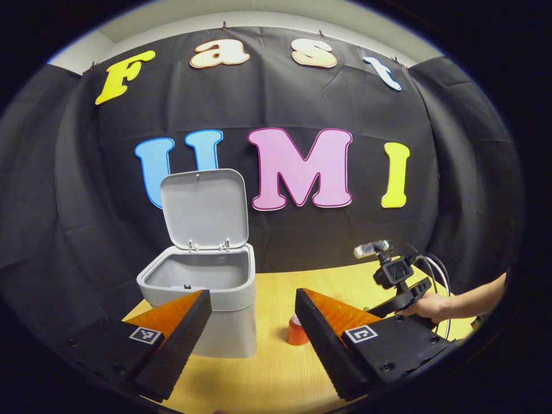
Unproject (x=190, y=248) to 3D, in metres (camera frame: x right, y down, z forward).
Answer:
(-0.200, 0.111, 0.391)

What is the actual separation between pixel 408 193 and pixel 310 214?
1.528 ft

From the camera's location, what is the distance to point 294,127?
1.805 ft

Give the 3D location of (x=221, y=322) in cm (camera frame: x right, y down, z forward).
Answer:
(-8.3, 21.8, 23.8)

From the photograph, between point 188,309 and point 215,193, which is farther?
point 215,193

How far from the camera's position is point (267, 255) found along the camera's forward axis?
2.307ft

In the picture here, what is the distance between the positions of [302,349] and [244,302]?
304mm

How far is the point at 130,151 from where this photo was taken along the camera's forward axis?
50.2cm

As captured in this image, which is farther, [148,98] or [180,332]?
[148,98]

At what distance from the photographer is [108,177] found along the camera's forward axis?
51.9 cm

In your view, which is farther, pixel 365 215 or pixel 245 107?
pixel 365 215

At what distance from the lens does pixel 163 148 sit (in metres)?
0.515

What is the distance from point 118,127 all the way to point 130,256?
0.674 m

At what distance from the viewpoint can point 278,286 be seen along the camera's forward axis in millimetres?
660

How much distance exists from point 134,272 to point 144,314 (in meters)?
0.922

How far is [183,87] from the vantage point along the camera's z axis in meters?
0.464

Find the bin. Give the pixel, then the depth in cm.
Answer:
[230, 300], 22.7 cm

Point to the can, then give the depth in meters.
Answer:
(296,330), 0.335 meters

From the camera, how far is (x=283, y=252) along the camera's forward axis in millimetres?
702
